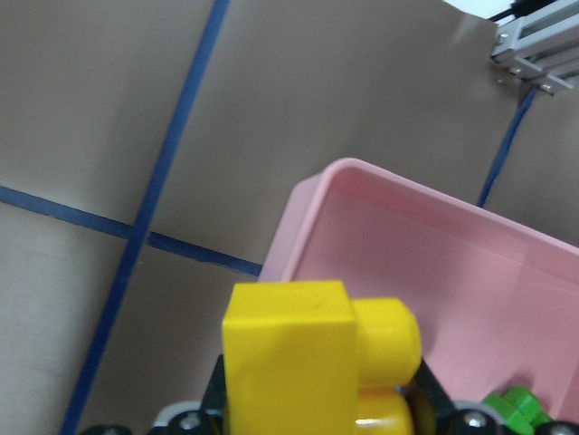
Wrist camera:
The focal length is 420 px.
What is the distance between the camera and the spot at [25, 188] (millimetres)? Reply in plain English.
=> The photo places the spot at [25, 188] at a depth of 283mm.
Can you tell how far the spot at [424, 352] is from the camera (millimetres)? Reply in plain English.
=> The spot at [424, 352] sits 358mm from the camera.
Guess how far the spot at [149, 251] is from the lens. [millimetres] Reply in plain English.
=> The camera's distance to the spot at [149, 251] comes out to 306mm.
Between the spot at [134, 142] and the spot at [424, 352], what's the distance (millimetres)? Reply in plain English.
=> Going straight from the spot at [134, 142] to the spot at [424, 352] covers 283mm.
Relative to the camera, is the spot at [46, 106] nearer than the spot at [416, 164]?
=> Yes
Is distance camera to the spot at [298, 197] smaller than 200mm?
=> No
Work out how far the spot at [134, 142] is from the camera's viewpoint. [millimetres] Reply in plain English.
=> The spot at [134, 142] is at a depth of 294mm.
